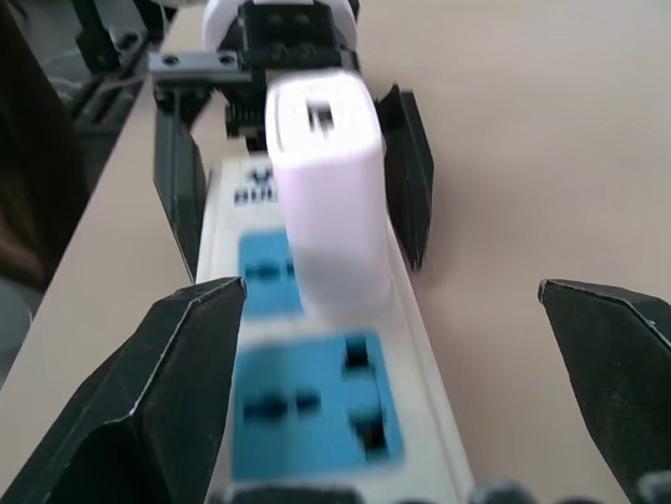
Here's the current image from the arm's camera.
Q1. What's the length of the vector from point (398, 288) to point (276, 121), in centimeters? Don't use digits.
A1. Five centimetres.

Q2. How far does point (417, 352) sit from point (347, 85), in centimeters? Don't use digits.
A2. Seven centimetres.

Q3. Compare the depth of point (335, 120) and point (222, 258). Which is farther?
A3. Point (222, 258).

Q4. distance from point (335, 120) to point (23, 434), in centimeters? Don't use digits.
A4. Twelve centimetres.

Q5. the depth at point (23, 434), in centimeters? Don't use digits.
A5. Fourteen centimetres.

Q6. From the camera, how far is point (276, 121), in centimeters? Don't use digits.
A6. Twelve centimetres.

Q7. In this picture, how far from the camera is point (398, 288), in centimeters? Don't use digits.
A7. Thirteen centimetres.

